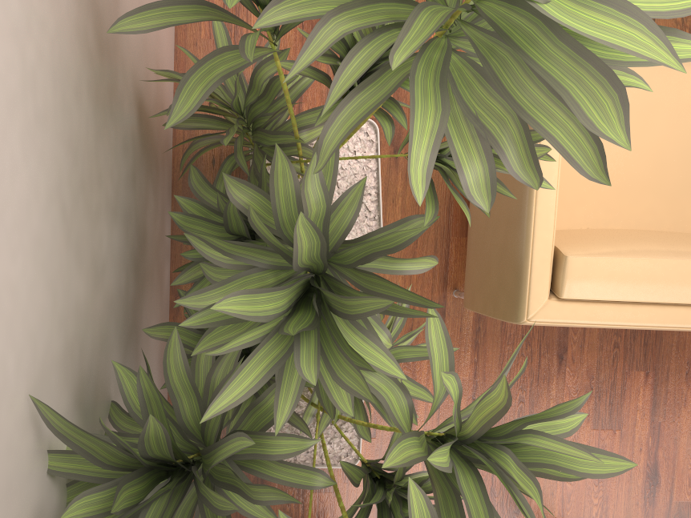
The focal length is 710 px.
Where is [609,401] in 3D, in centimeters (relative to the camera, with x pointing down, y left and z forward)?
(57, -106, 278)

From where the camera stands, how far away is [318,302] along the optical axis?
1.36 meters

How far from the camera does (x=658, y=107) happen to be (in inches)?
91.7

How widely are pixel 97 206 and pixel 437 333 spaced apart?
79 centimetres

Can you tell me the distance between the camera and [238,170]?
8.65 feet

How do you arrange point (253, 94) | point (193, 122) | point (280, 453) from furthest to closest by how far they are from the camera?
point (193, 122) > point (253, 94) > point (280, 453)

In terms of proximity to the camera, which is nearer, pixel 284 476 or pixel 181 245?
pixel 284 476

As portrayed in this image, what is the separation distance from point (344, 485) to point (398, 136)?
1.35 m

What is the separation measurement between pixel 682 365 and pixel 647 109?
110 centimetres

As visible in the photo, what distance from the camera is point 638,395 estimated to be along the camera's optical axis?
9.16 feet

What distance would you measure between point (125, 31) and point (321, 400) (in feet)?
2.75

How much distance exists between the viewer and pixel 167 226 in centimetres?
255

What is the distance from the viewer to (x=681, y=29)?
2.78 meters

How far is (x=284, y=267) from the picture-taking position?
60.0 inches

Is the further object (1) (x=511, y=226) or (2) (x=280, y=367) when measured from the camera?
(1) (x=511, y=226)

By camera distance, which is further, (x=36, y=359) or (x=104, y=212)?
(x=104, y=212)

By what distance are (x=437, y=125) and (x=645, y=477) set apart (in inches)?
91.7

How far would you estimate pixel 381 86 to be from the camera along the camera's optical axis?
1.17 meters

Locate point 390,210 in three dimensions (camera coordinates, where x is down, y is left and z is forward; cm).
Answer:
(-18, -17, 269)

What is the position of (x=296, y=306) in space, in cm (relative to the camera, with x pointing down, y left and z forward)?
(9, 9, 134)

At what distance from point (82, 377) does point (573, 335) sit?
6.37 ft

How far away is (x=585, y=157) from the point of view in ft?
3.44

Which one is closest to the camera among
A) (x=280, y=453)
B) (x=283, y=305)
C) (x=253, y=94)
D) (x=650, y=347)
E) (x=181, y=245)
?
(x=283, y=305)
